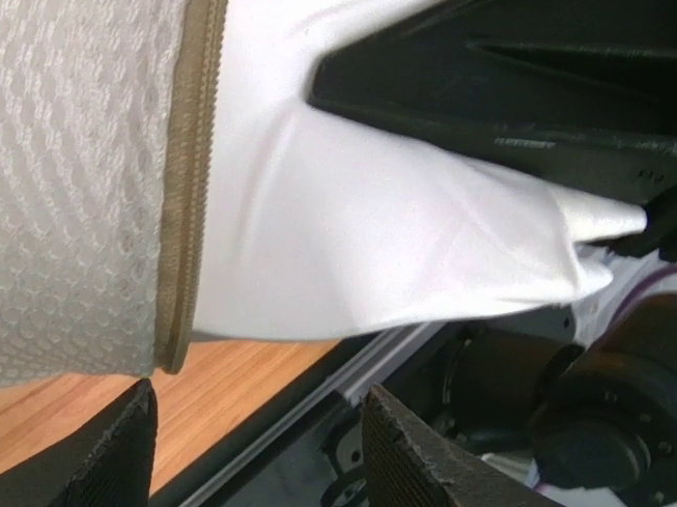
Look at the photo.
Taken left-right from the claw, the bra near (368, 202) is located 2.3 cm to the right.
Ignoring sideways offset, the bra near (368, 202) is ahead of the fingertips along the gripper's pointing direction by 2.8 cm.
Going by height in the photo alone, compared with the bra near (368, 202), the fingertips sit lower.
